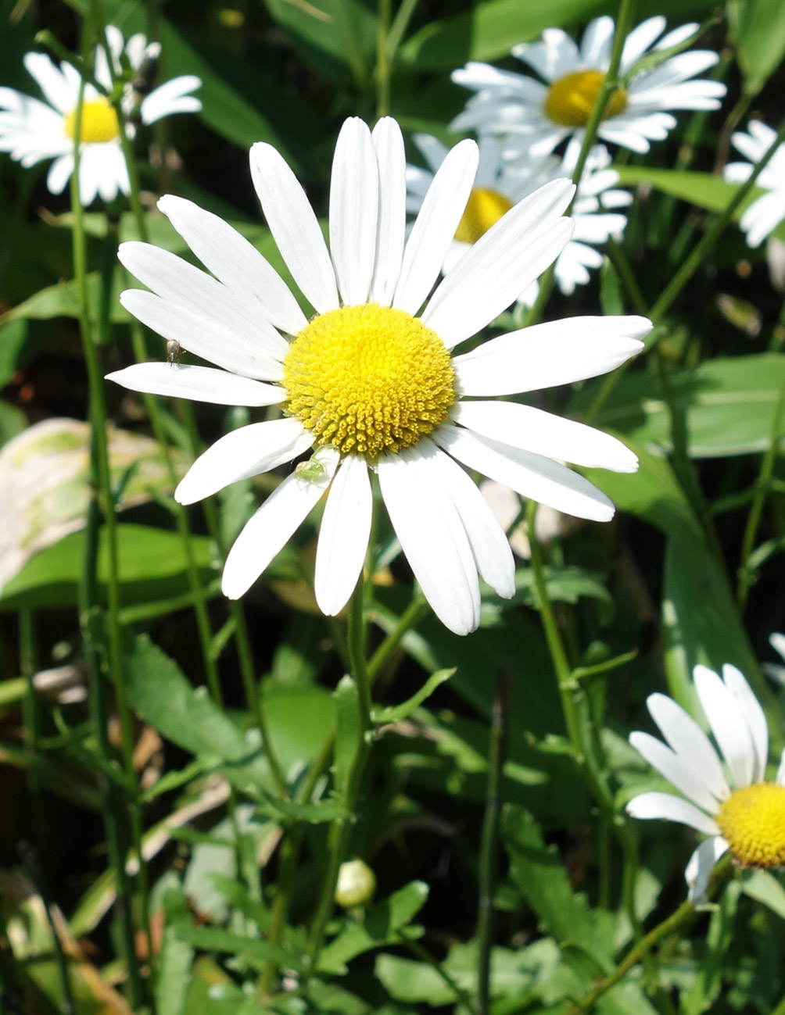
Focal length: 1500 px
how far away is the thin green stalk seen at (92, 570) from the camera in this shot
19.0 cm
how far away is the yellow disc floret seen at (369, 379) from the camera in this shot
14.7 cm
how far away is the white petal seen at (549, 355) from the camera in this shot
14.6 cm
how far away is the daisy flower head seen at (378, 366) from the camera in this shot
14.8 cm
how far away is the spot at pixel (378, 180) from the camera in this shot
15.3 cm
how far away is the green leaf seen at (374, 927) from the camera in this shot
17.9 cm
